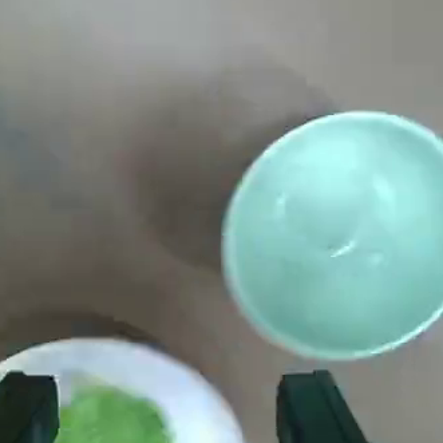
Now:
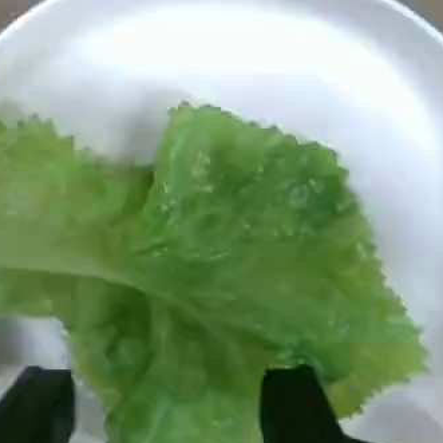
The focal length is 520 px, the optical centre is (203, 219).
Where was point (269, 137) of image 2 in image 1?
[125, 400]
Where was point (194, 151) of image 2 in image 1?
[89, 408]
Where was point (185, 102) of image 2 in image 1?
[87, 382]
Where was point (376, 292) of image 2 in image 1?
out of view
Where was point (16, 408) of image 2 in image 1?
on the gripper
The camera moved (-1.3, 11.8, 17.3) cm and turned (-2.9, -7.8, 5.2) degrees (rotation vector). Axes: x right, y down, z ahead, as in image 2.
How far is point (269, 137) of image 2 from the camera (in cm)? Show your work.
In image 1: (125, 400)
Lens distortion: small
Corrected for the turn = (125, 400) rotated by (2.9, 7.8, -5.2) degrees = (212, 372)
Disparity in y = 372 - 137 = 235 px
Pixels from centre = 372 - 219 = 153 px
Depth = (focal length · move down - pixels from centre · move ahead) / disparity = (520 · 11.8 - 153 · 17.3) / 235 = (6136 - 2646.9) / 235 = 3489.1 / 235 = 14.8 cm
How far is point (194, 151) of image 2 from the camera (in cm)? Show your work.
In image 1: (89, 408)
Lens distortion: small
Corrected for the turn = (89, 408) rotated by (2.9, 7.8, -5.2) degrees = (178, 382)
Disparity in y = 382 - 151 = 231 px
Pixels from centre = 382 - 219 = 163 px
Depth = (focal length · move down - pixels from centre · move ahead) / disparity = (520 · 11.8 - 163 · 17.3) / 231 = (6136 - 2819.9) / 231 = 3316.1 / 231 = 14.4 cm
